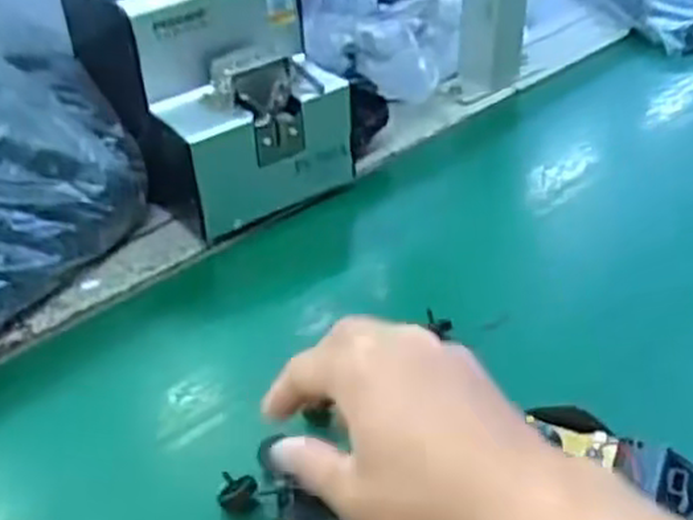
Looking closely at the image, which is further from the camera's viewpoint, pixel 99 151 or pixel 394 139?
pixel 394 139

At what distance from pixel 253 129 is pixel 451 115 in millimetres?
221

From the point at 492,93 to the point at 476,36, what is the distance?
4.9 centimetres

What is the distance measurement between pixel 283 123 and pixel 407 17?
253 millimetres

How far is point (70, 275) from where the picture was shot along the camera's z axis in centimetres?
54.8

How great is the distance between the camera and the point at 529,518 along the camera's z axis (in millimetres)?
278

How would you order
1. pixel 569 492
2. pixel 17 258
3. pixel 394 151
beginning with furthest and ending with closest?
pixel 394 151
pixel 17 258
pixel 569 492

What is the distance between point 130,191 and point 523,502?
1.240 ft

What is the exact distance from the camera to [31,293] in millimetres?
524

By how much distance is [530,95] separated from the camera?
756mm

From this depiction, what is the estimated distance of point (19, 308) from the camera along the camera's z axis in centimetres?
51.9

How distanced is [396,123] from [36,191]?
0.30 meters

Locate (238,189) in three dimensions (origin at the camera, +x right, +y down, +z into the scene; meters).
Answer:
(-0.072, -0.046, 0.568)

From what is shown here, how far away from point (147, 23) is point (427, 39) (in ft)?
1.10

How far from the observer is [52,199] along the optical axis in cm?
53.3

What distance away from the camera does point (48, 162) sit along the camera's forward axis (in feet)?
1.75

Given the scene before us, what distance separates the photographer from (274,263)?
0.61m

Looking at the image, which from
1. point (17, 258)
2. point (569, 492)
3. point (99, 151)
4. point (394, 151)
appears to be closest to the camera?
point (569, 492)

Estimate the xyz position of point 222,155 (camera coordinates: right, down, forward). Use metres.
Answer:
(-0.079, -0.066, 0.549)

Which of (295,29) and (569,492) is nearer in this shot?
(569,492)

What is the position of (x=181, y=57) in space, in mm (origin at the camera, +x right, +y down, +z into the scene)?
(-108, -131, 564)

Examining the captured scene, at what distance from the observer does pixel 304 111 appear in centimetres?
57.6

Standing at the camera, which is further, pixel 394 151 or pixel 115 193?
pixel 394 151
